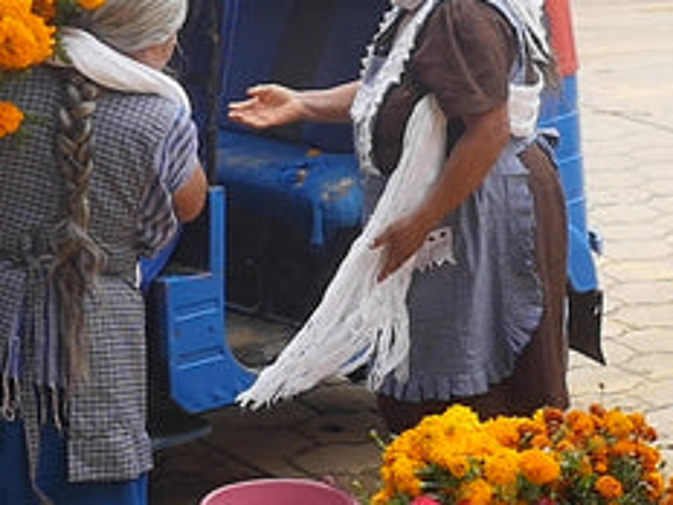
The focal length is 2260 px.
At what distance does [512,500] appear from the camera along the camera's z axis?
469cm

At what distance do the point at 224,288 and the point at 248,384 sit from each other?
545mm

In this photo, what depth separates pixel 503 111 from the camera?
5092mm

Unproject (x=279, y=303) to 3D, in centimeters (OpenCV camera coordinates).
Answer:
(-17, 15, 671)

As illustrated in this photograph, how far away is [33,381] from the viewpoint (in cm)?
451

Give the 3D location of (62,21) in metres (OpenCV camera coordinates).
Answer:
(-0.54, -0.46, 4.46)

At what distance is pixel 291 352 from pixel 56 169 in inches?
46.4

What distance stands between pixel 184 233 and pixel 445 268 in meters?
0.85

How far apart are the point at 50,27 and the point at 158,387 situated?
1.63 m

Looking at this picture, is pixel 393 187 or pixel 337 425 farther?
pixel 337 425

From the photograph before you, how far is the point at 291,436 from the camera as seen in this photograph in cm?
687

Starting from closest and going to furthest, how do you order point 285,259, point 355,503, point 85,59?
point 85,59 → point 355,503 → point 285,259

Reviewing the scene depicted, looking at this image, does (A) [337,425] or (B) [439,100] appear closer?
(B) [439,100]

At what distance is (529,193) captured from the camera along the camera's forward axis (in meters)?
5.33

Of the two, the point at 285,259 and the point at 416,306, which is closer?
the point at 416,306

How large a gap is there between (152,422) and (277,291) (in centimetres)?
95

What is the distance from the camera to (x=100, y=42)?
176 inches

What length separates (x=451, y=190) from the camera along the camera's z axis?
5118 mm

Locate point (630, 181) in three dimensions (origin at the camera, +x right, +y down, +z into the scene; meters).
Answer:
(1.27, -0.31, 9.80)

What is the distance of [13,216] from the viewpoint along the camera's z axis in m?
4.50

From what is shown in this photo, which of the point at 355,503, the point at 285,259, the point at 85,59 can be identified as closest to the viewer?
the point at 85,59

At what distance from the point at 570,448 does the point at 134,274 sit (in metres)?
0.99

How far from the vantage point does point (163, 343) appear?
226 inches
